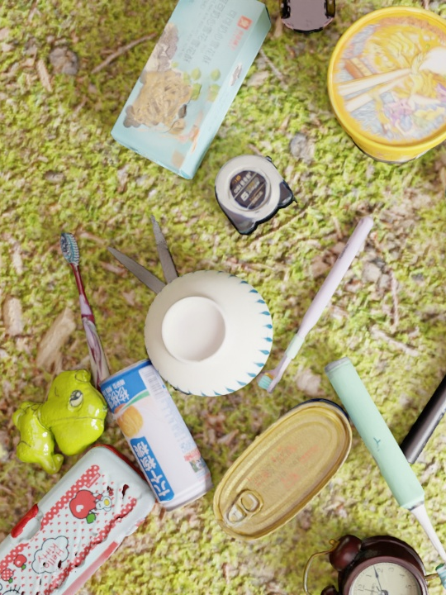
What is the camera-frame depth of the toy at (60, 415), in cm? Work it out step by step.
Edge pixels: (17, 456), (99, 391)
Real size across the line of sight ≈ 9.8 cm
Size in the image = √((99 − 17)² + (456 − 391)²) = 105 px
Focal length ≈ 760 px
Distance from the camera = focal length × real size ÷ size in the image = 760 × 9.8 ÷ 105 = 70.9 cm
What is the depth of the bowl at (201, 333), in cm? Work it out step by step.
Edge pixels: (144, 333), (273, 333)
Real size across the line of sight ≈ 11.5 cm
Size in the image = 273 − 144 = 129 px
Distance from the camera = focal length × real size ÷ size in the image = 760 × 11.5 ÷ 129 = 67.8 cm
